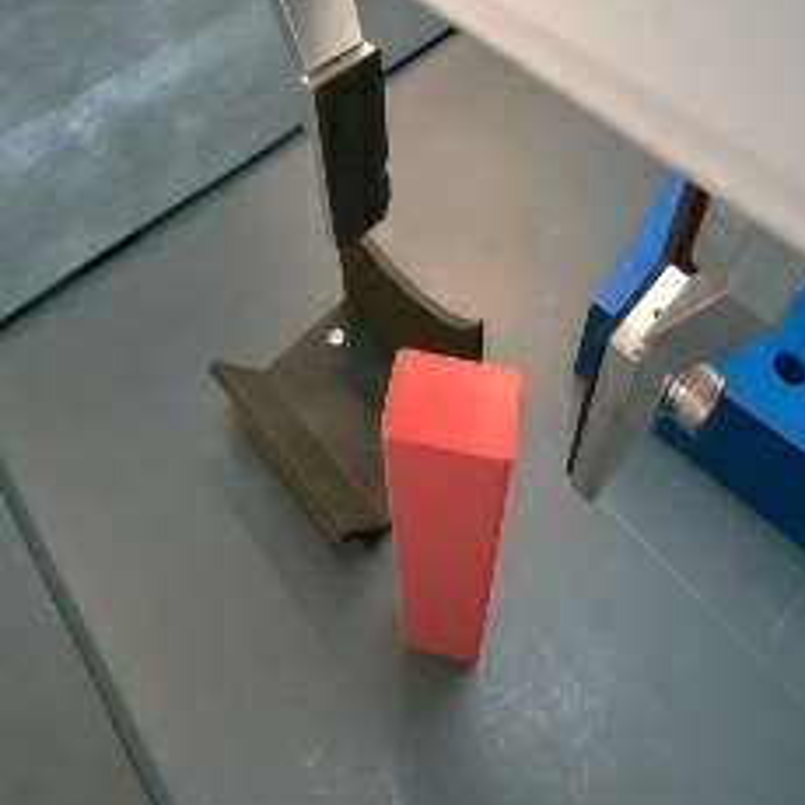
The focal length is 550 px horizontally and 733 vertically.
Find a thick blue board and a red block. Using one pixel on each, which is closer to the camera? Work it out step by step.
Thick blue board: pixel (803, 425), depth ≈ 28.5 cm
Red block: pixel (449, 425), depth ≈ 16.4 cm
Comparison: 16.4 < 28.5
Closer: red block
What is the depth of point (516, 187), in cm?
44.7
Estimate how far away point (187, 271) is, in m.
0.41
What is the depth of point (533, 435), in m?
0.34
